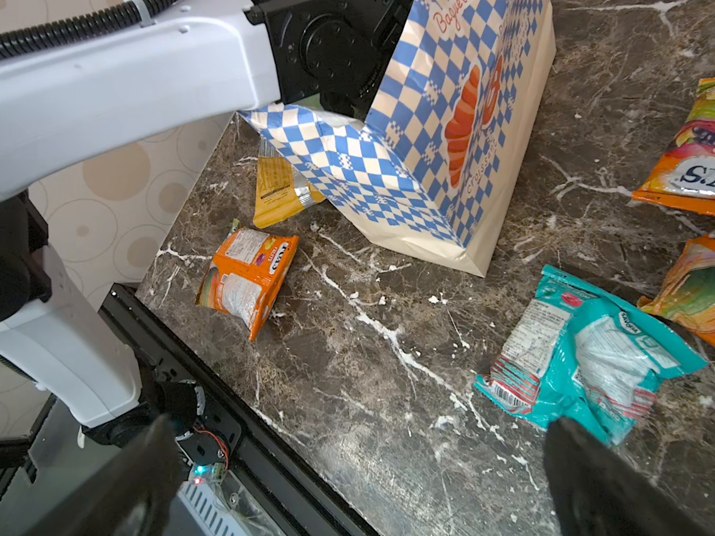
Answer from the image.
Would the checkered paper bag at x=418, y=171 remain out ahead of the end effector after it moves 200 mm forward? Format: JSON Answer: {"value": false}
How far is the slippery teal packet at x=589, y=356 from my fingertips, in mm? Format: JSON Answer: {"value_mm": 299}
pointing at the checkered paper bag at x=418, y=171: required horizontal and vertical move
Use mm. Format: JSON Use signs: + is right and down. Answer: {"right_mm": 33, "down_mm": -11}
